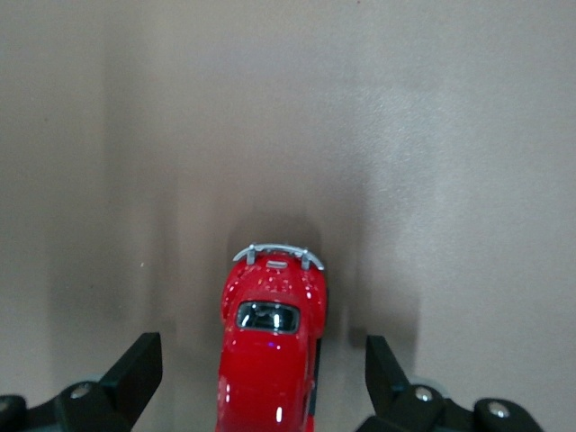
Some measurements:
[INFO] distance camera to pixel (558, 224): 148 mm
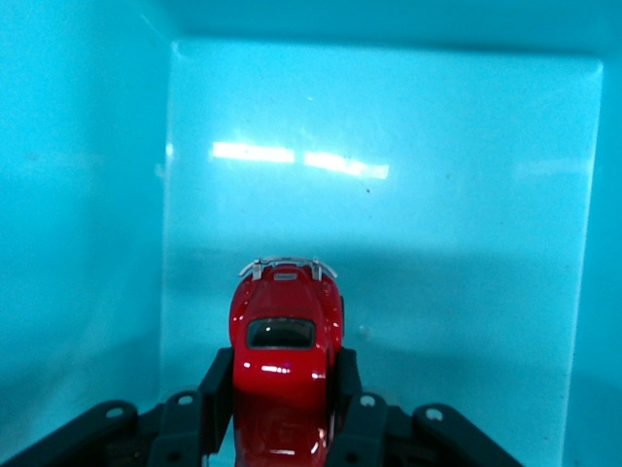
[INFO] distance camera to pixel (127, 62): 165 mm
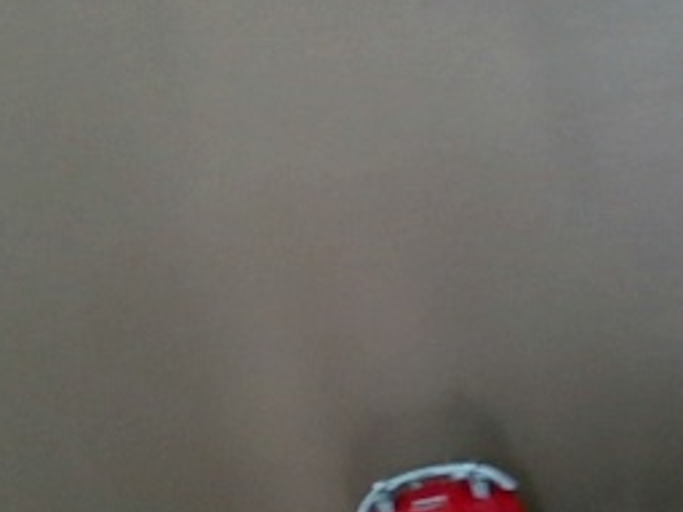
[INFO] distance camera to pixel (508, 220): 247 mm
